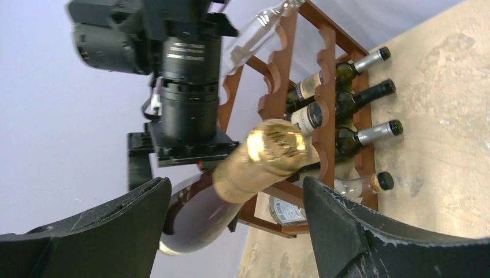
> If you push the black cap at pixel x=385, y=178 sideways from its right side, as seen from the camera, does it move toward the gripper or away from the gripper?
toward the gripper
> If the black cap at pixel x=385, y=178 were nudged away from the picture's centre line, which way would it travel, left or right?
right
